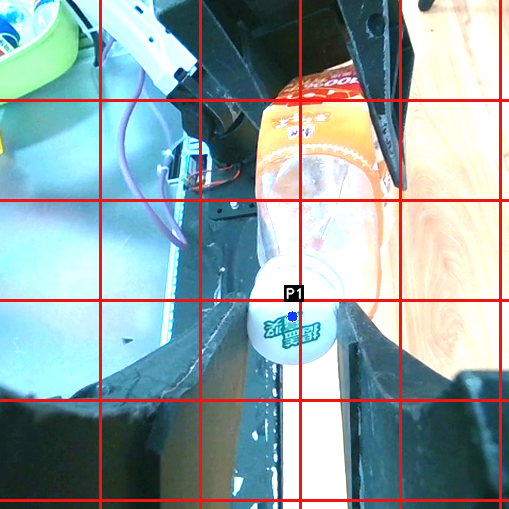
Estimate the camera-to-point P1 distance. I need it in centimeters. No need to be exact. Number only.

14

